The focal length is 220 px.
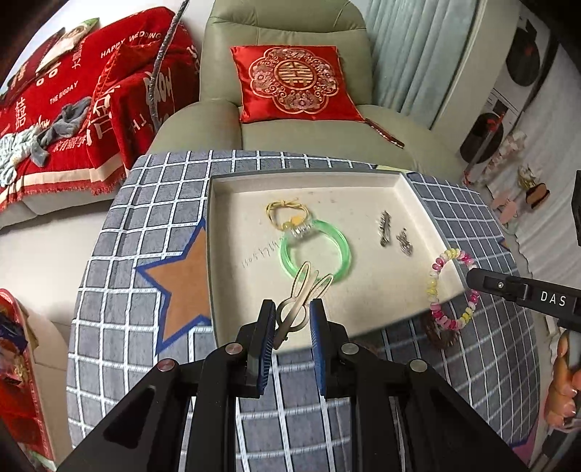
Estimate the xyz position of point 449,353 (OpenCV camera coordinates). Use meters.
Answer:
(0.193, 0.129, 0.204)

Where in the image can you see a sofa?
(290, 138)

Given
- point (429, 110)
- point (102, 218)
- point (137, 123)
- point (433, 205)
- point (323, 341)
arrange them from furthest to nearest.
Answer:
point (102, 218), point (429, 110), point (137, 123), point (433, 205), point (323, 341)

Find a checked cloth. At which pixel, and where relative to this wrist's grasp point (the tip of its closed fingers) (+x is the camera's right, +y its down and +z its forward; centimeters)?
(127, 272), offset (-19.3, -0.6, 7.7)

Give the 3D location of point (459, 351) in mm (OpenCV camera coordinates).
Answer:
(212, 131, 205)

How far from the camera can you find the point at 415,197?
29.9 cm

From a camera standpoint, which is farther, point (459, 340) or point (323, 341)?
point (459, 340)

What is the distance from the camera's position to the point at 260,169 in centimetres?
32.7

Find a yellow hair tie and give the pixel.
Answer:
(286, 214)

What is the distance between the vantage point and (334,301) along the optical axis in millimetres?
223

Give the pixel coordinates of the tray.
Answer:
[217,225]

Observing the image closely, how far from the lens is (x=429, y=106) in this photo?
687mm

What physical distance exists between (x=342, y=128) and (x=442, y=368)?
0.655 m

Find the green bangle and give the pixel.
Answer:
(315, 254)

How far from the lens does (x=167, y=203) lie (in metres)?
0.268

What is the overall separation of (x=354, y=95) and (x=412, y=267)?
89.3cm

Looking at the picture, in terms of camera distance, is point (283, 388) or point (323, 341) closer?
point (323, 341)

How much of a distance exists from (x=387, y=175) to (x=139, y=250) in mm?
365

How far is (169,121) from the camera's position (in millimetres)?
468

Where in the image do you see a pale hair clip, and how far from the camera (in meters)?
[303,296], 0.127 meters

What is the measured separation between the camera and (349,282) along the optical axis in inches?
9.29

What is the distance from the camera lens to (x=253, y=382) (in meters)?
0.064

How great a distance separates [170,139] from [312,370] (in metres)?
0.537
